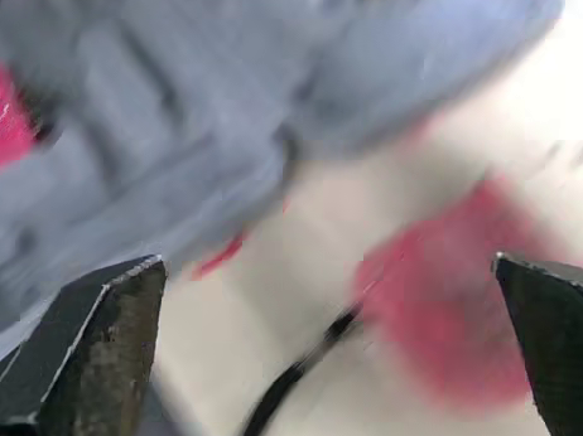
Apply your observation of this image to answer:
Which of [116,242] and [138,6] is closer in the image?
[116,242]

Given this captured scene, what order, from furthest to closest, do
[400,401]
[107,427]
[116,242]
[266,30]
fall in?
[266,30] → [116,242] → [400,401] → [107,427]

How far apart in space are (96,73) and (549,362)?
0.569 ft

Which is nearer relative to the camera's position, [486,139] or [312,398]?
[312,398]

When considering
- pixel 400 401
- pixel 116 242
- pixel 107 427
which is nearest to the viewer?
pixel 107 427

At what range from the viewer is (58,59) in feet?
0.65

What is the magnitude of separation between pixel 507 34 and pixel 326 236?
3.89 inches

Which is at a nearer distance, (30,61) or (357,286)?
(357,286)

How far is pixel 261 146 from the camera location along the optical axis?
0.15 m

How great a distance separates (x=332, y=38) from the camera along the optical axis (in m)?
0.19

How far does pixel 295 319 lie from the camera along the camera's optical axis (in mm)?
147

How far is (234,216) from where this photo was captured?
0.497 ft

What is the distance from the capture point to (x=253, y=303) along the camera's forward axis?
0.15m

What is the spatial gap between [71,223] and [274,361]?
0.261 feet

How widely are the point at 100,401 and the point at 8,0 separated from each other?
8.63 inches

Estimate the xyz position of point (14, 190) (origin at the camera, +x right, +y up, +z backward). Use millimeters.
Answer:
(-93, 9, -163)

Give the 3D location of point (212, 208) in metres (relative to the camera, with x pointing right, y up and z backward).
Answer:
(-0.024, 0.003, -0.147)

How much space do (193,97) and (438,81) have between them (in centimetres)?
8.4

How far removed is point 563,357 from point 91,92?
0.559 feet

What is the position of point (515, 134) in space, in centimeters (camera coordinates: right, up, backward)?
(7.5, 2.8, -16.9)

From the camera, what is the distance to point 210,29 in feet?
0.60

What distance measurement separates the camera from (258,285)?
0.15 metres

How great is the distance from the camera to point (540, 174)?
163 mm
